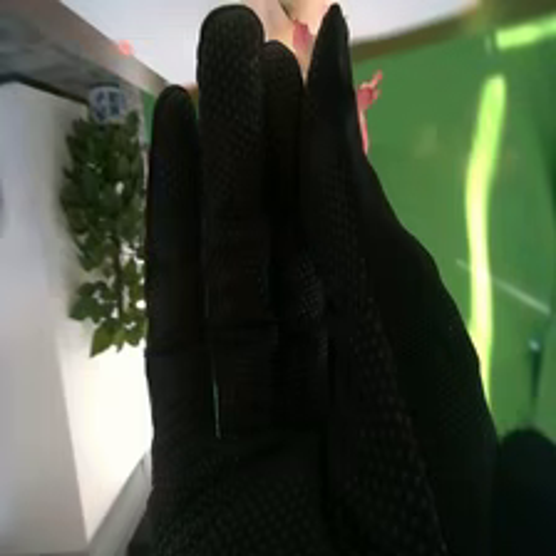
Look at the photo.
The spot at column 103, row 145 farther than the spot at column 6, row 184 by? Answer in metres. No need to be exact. 0.3 metres
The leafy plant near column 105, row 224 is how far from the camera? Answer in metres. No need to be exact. 2.5 metres
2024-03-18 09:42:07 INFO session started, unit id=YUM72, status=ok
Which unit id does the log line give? YUM72
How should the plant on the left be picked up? Gently by its pot, not the leaves.
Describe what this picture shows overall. A black, textured glove or gripper with long fingers fills the middle of the view. On the left, a green leafy plant appears sideways against a pale background, and on the right is a shiny green surface with a bright yellow-green streak of light. Some small pink shapes are partly visible behind the fingertips at the top.
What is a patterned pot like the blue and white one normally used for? It is normally used to hold a plant.
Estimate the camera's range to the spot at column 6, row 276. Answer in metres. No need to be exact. 2.1 metres
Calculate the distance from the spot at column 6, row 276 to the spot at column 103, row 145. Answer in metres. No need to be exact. 0.9 metres
